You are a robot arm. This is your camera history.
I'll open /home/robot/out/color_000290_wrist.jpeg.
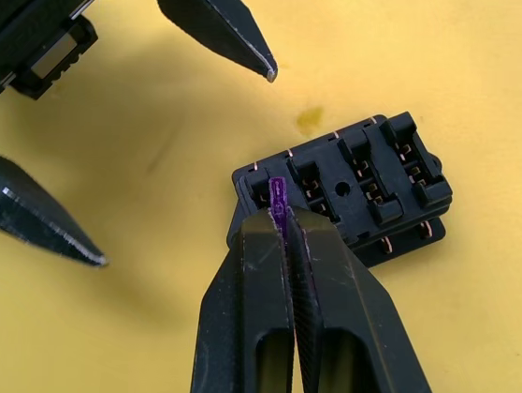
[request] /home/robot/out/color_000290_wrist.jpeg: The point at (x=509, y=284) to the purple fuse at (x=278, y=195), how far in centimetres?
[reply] roughly 9 cm
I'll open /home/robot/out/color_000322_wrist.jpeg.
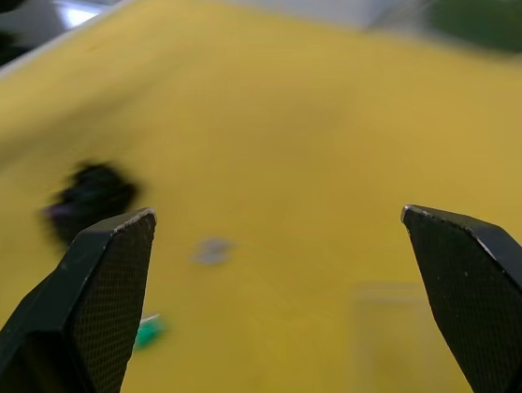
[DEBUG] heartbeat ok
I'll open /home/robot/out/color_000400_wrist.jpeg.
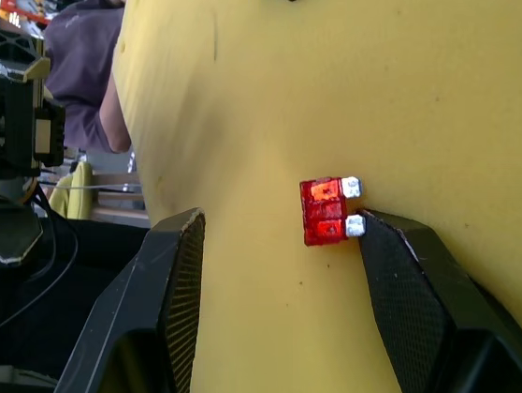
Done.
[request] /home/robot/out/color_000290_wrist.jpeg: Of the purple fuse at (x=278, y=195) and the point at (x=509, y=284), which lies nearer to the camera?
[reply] The purple fuse at (x=278, y=195), it seems.
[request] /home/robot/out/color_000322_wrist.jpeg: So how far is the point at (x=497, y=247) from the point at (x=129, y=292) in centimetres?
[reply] About 7 cm.
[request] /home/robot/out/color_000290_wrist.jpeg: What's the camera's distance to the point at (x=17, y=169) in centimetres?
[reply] 10 cm or so.
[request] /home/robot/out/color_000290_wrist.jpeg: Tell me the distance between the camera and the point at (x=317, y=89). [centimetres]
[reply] Around 16 cm.
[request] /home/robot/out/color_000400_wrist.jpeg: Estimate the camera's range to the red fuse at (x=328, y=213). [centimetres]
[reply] Roughly 10 cm from the viewpoint.
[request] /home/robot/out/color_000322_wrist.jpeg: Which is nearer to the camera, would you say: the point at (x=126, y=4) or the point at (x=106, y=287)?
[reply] The point at (x=106, y=287), it seems.
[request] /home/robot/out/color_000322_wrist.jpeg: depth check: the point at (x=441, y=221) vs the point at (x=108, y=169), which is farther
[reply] That would be the point at (x=108, y=169).
